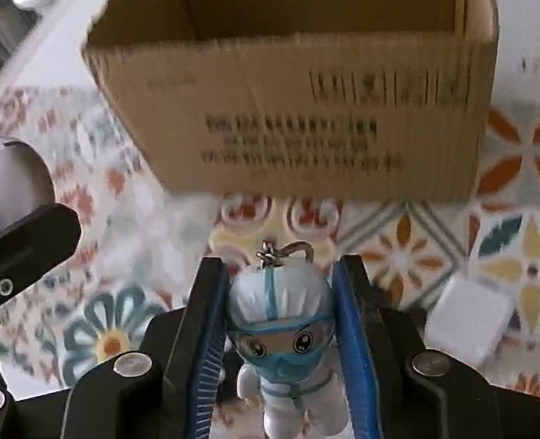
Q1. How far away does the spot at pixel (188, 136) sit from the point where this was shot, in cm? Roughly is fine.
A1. 31 centimeters

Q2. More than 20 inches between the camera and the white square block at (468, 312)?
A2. nope

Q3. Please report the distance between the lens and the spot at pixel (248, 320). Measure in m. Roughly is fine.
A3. 0.10 meters

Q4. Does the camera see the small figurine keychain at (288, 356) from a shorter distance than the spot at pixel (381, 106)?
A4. yep

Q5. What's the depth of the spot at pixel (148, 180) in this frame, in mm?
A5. 400 millimeters

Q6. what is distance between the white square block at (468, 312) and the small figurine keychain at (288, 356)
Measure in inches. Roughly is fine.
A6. 8 inches

